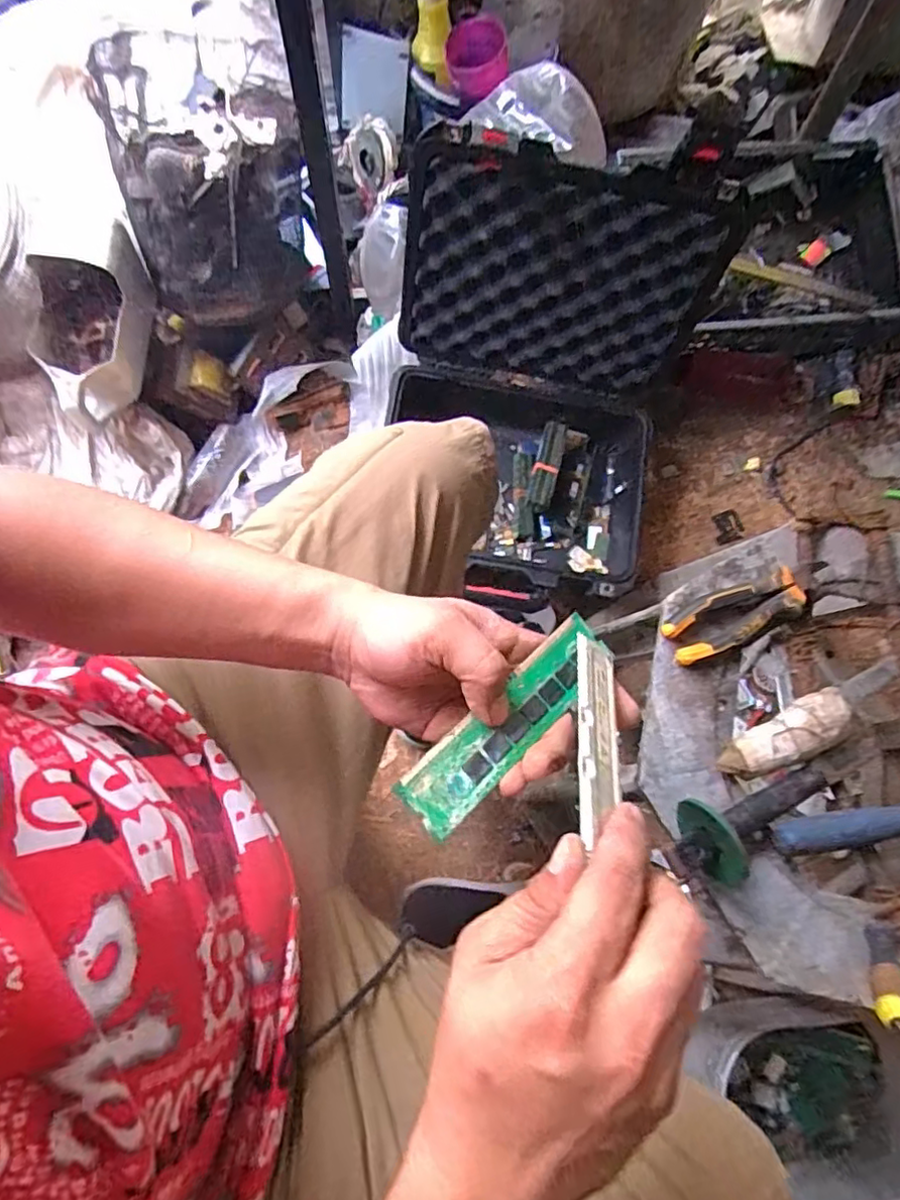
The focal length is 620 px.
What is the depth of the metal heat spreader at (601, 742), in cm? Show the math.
Edge pixels: (585, 635), (590, 851)
True size across the line of sight ≈ 9.8 cm
Size in the image = √((590 - 585)² + (851 - 635)²) = 216 px
Depth = focal length × true size / size in the image = 620 × 9.8 / 216 = 28.1 cm
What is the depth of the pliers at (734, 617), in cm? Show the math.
Edge pixels: (668, 641), (807, 586)
True size across the line of sight ≈ 12.5 cm
Size in the image = √((807 - 668)² + (641 - 586)²) = 149 px
Depth = focal length × true size / size in the image = 620 × 12.5 / 149 = 52.0 cm
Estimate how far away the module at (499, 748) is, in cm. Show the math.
Edge pixels: (413, 814), (592, 635)
True size across the line of sight ≈ 12.0 cm
Size in the image = √((592 - 413)² + (814 - 635)²) = 253 px
Depth = focal length × true size / size in the image = 620 × 12.0 / 253 = 29.4 cm
